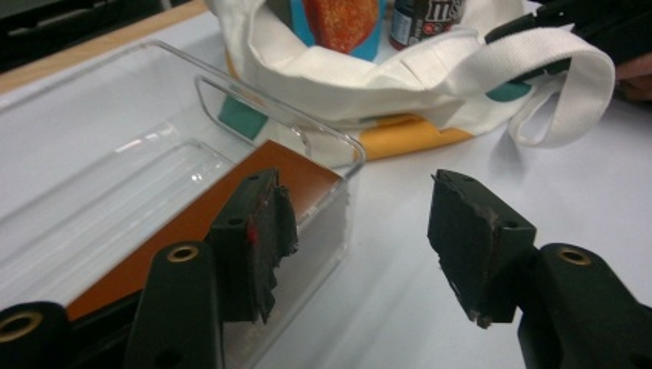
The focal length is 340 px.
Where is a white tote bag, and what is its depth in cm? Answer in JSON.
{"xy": [420, 100], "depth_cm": 20.8}
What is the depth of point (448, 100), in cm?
21.8
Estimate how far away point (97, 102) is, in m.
0.20
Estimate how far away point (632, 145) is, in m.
0.25
